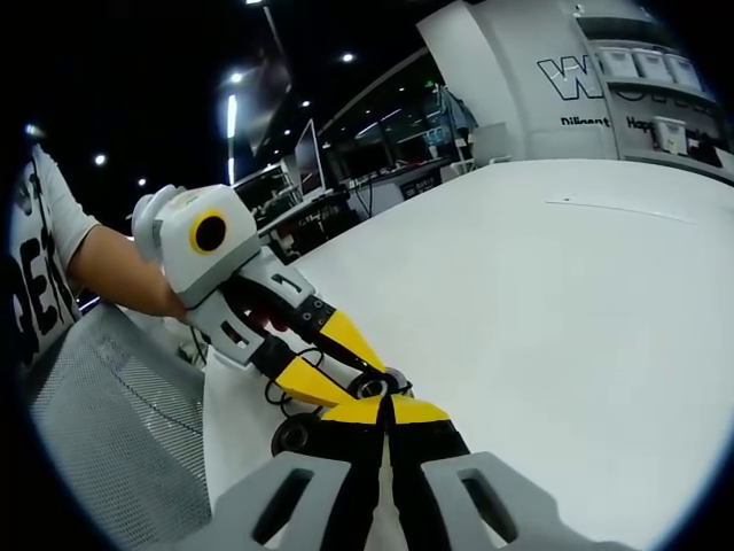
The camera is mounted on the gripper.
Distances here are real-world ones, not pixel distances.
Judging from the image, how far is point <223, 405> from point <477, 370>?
Roughly 9.5 inches in a straight line.
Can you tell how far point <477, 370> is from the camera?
I'd estimate 5.5 inches.
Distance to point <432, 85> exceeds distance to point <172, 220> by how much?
It's 99.2 inches deeper.
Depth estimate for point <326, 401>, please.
About 4.9 inches.
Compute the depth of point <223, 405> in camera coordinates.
Its depth is about 7.5 inches.
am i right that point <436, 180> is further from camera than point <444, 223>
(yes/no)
Yes
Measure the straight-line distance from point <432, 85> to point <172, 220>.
The distance is about 153.2 inches.
